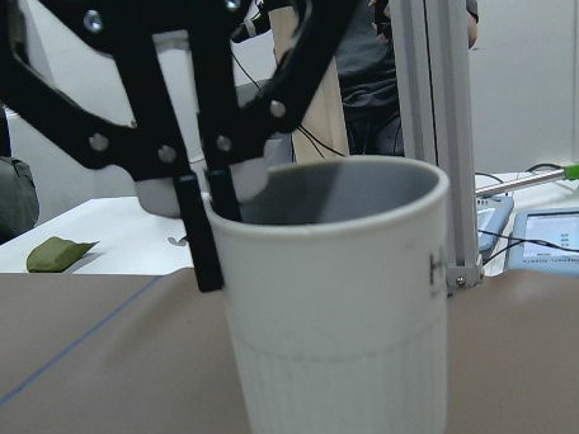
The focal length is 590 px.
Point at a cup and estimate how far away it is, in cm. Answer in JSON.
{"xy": [332, 260], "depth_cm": 19.5}
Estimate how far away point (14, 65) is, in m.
0.178
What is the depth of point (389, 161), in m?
0.257
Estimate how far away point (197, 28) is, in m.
0.186
